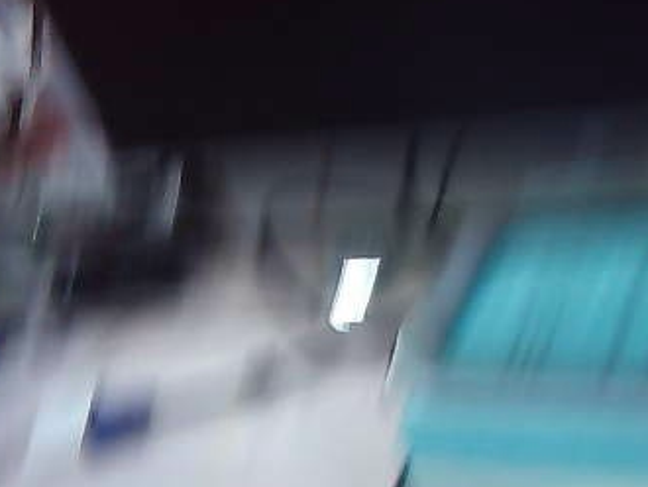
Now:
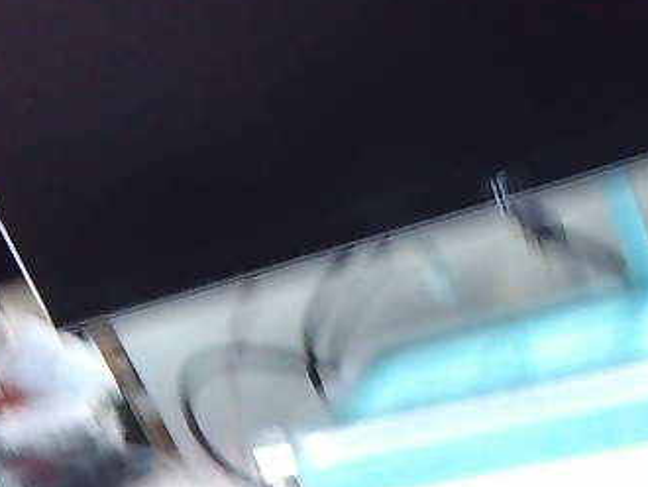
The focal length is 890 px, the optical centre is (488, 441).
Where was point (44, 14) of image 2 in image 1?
out of view
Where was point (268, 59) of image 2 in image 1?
out of view
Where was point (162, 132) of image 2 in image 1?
out of view
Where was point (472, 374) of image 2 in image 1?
[615, 309]
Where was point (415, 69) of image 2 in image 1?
out of view
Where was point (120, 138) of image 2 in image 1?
out of view
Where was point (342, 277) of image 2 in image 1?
hidden
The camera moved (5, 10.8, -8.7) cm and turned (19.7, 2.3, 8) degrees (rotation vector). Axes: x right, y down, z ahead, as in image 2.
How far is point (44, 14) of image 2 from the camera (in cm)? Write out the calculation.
In image 1: out of view, so can't triangulate
Depth by eye ≈ 41.4 cm
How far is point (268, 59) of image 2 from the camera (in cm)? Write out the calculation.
In image 1: out of view, so can't triangulate
Depth by eye ≈ 40.7 cm
